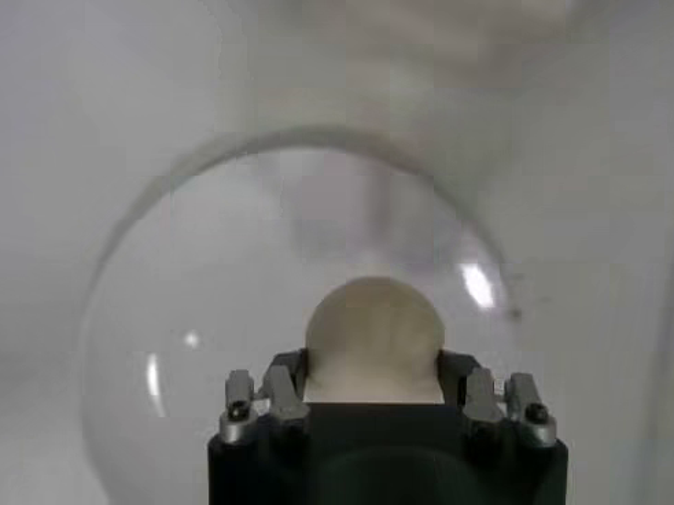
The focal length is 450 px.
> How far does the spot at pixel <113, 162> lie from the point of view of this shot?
About 335mm.
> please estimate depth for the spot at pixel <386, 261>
About 360mm.
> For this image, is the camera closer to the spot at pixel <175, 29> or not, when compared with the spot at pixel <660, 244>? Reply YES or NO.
YES.
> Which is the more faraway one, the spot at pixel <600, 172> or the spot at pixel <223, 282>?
The spot at pixel <600, 172>.
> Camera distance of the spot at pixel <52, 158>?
About 328mm.
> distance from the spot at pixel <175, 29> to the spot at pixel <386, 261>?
About 238mm.
